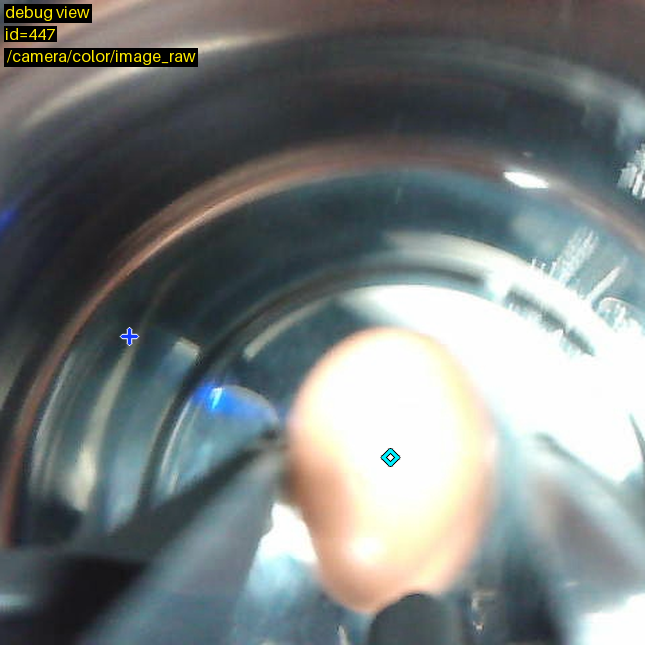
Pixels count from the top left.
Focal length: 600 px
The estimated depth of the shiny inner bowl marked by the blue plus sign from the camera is 0.172 meters.
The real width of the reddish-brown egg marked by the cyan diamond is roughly 0.046 meters.
